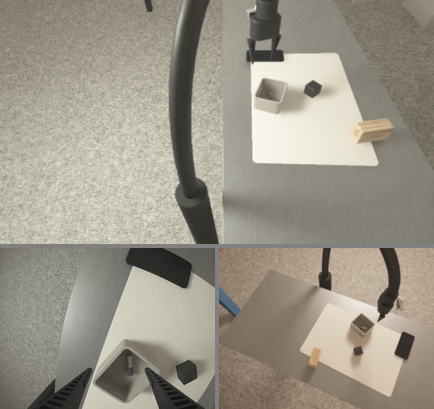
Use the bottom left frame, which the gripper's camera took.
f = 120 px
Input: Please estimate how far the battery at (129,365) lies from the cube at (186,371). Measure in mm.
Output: 136 mm.
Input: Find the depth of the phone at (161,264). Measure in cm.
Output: 21.8 cm.
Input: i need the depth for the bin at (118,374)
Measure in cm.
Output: 26.8 cm.
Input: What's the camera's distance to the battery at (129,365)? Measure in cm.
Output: 24.7 cm.
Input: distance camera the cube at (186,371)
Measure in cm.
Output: 21.2 cm.
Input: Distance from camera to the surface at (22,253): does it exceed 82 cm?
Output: Yep.
